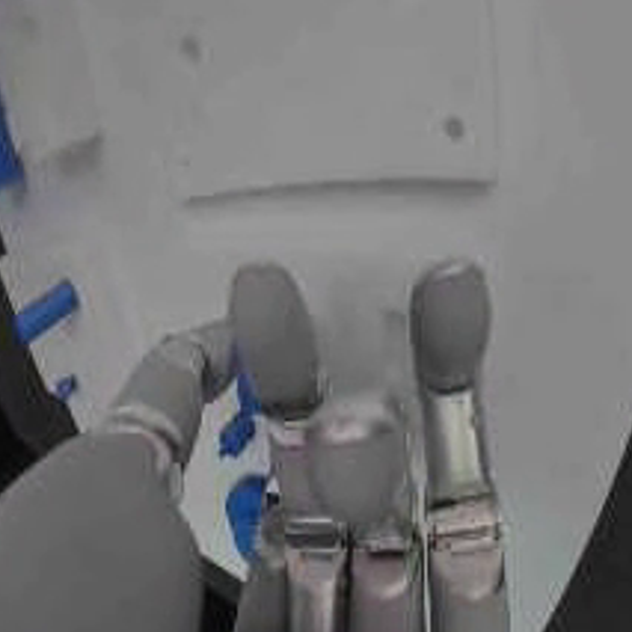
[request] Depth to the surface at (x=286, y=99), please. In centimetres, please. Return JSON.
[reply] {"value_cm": 11.5}
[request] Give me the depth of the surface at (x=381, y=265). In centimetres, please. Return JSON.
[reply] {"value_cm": 12.6}
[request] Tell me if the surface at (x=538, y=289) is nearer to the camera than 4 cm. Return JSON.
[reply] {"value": false}
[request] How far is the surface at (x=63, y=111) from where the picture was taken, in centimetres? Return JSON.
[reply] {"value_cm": 15.0}
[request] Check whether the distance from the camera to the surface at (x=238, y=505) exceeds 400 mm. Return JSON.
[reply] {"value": false}
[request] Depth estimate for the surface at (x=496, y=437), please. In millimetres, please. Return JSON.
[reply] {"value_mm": 129}
